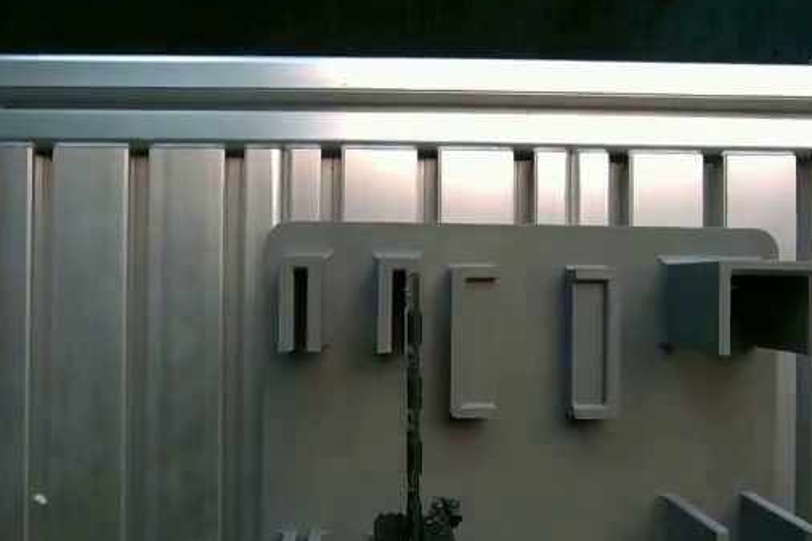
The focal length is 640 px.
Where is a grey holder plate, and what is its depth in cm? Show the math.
Location: (567, 418)
Endpoints: (266, 408), (774, 417)
Apparent span = sqrt((774 - 266)^2 + (417 - 408)^2) = 508 px
Real span: about 20.6 cm
Distance from the camera = focal length * real span / apparent span = 640 * 20.6 / 508 = 26.0 cm
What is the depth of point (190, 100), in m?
0.260
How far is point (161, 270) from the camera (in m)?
0.257
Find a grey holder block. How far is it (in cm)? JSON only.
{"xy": [774, 297], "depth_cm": 23.7}
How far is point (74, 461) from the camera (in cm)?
25.7
